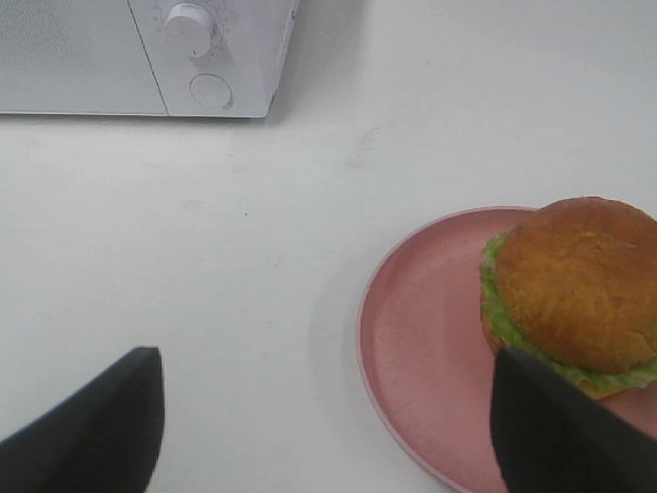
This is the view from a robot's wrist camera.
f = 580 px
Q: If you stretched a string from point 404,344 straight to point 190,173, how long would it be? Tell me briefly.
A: A string stretched from point 404,344 to point 190,173 would measure 0.245 meters.
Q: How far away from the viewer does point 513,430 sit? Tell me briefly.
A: In camera coordinates, point 513,430 has a depth of 0.110 meters.
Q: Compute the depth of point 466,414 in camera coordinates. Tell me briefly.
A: The estimated depth of point 466,414 from the camera is 0.350 meters.
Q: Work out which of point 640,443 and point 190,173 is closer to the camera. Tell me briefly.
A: Comparing point 640,443 with point 190,173, the nearer to the camera is point 640,443.
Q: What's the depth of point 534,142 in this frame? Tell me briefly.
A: The distance between the lens and point 534,142 is 0.498 meters.
